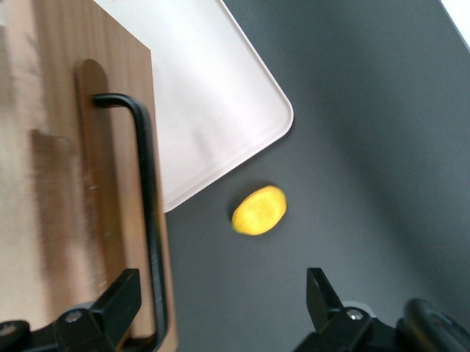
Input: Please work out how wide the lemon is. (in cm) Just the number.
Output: 5.5
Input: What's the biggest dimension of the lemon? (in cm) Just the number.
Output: 8.4
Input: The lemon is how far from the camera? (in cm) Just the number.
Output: 39.2
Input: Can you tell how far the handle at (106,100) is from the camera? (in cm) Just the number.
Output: 18.4
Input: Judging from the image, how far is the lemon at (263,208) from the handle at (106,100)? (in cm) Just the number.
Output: 25.8
